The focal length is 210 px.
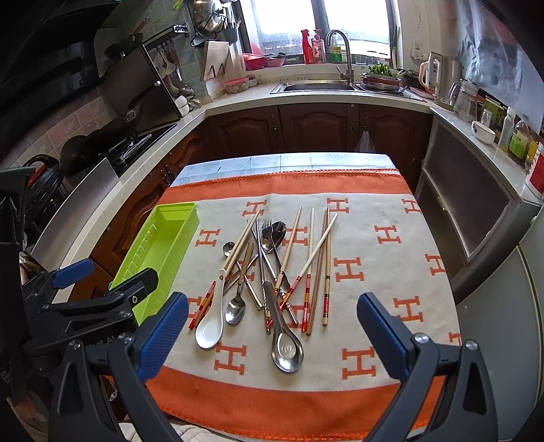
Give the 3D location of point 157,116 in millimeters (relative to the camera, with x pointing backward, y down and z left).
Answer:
(-785, -580, 568)

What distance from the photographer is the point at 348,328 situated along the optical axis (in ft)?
0.827

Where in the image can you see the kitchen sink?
(318, 87)

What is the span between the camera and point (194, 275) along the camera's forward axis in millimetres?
349

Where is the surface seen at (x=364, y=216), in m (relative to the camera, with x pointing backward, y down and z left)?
(-0.380, -0.036, -0.179)

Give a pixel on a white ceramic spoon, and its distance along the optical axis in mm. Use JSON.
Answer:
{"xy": [211, 326], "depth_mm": 278}

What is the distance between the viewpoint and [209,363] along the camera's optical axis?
243mm

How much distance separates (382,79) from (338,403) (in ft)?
3.959

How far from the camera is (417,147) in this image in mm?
777

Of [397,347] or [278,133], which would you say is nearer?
[397,347]

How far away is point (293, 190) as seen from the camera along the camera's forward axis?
0.458 meters

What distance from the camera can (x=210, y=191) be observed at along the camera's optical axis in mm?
510

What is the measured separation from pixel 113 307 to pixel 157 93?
0.966 meters

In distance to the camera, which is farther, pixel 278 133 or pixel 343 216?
pixel 278 133

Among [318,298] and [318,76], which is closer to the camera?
[318,298]

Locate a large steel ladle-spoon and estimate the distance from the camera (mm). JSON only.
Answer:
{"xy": [286, 350], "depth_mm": 246}

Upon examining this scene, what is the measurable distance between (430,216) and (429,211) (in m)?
0.022

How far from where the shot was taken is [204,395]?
8.26 inches

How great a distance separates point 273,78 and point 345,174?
3.575 ft

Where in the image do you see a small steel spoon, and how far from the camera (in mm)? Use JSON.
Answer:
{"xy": [235, 311], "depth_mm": 290}

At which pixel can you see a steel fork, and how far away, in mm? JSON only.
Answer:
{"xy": [267, 228], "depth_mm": 373}

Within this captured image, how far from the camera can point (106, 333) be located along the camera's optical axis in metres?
0.079
